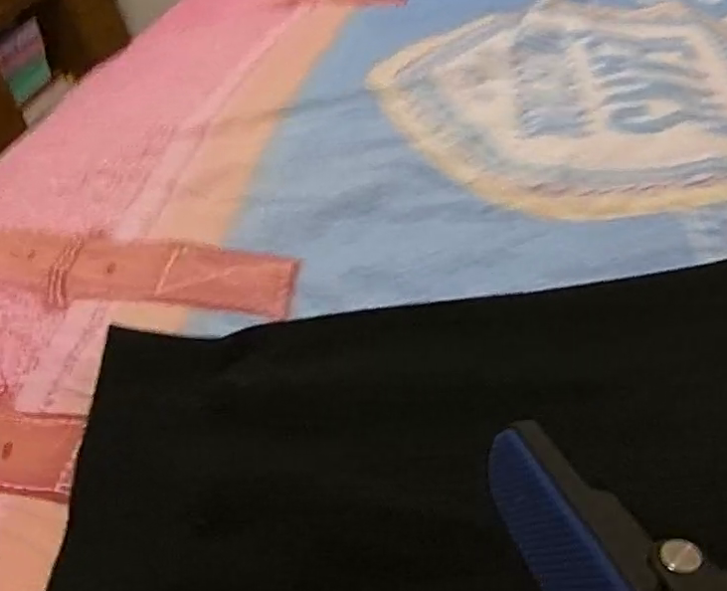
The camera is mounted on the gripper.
the bed at [154, 130] depth value	16 in.
distance camera to point [308, 149]	15 in.
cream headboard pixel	No cream headboard in this image.
